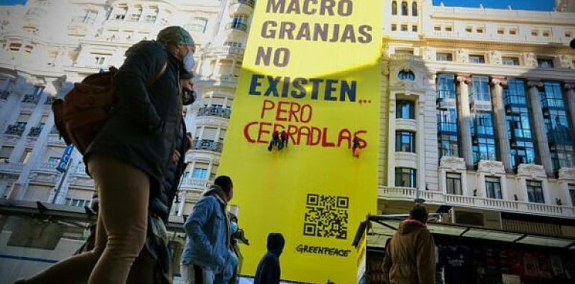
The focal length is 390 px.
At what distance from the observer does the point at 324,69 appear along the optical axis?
15.9 metres

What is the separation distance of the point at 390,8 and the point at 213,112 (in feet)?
38.2

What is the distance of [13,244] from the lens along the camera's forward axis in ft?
36.2

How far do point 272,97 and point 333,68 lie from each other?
2742 mm

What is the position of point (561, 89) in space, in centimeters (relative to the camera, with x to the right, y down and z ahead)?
(1352, -259, 1938)

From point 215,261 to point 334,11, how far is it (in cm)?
1597

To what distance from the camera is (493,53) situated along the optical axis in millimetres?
20359

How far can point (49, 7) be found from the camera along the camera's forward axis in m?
22.7

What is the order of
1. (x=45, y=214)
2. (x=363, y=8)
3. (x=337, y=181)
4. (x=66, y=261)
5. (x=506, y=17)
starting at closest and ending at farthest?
(x=66, y=261)
(x=45, y=214)
(x=337, y=181)
(x=363, y=8)
(x=506, y=17)

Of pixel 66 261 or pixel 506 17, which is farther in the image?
pixel 506 17

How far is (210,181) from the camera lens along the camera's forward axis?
18375mm

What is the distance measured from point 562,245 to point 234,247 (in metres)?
8.68

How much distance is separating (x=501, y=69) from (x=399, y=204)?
9.17 metres

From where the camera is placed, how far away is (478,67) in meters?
19.9

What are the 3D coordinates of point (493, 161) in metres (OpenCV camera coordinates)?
(9.25, 0.85, 17.61)

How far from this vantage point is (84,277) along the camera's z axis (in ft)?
5.19

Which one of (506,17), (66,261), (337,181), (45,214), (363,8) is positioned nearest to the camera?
(66,261)

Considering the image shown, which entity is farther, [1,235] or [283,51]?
[283,51]

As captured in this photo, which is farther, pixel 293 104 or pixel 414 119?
pixel 414 119

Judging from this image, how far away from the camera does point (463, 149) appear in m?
18.2

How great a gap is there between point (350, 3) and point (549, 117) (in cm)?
1091

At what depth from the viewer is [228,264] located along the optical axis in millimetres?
3244

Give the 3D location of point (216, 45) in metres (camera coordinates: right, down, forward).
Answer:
(-3.86, -5.26, 21.53)
